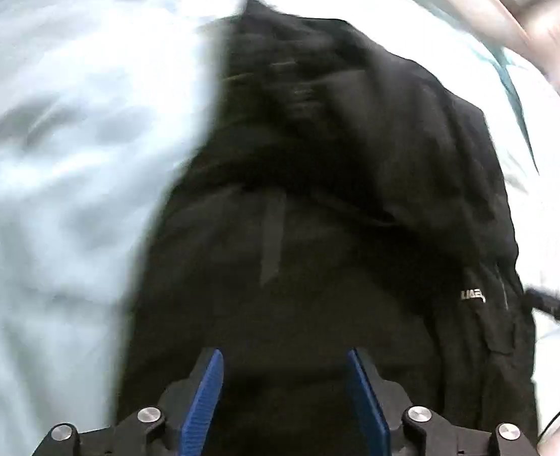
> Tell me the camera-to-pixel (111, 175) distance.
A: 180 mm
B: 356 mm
A
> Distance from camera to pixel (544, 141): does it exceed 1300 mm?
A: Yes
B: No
B
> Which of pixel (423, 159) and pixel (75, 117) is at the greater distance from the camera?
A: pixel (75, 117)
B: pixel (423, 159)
B
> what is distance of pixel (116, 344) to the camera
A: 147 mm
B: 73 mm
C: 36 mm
A
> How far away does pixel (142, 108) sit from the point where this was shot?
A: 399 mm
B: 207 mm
B
